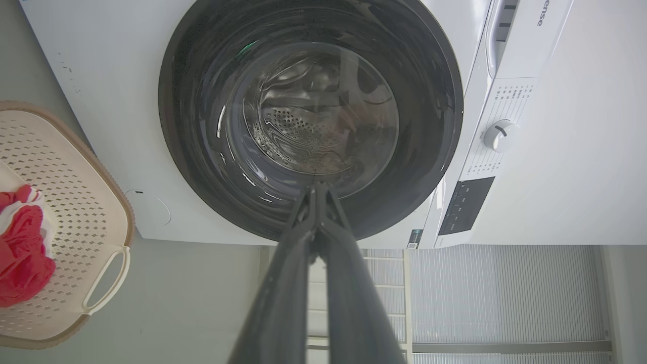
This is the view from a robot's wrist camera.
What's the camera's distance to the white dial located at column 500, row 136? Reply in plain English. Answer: Somewhere near 43.7 cm.
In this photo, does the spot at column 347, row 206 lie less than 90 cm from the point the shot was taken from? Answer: yes
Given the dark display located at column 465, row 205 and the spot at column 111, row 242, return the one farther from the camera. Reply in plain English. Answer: The dark display located at column 465, row 205, by depth.
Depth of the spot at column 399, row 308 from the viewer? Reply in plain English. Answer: I'd say 201.8 cm.
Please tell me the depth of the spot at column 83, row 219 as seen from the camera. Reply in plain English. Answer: Roughly 43.9 cm from the viewpoint.
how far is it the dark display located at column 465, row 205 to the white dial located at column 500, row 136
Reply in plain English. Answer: Approximately 17.4 cm.
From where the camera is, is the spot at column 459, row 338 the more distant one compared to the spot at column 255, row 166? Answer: yes
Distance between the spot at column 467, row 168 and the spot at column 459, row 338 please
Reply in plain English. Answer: About 204.0 cm apart.
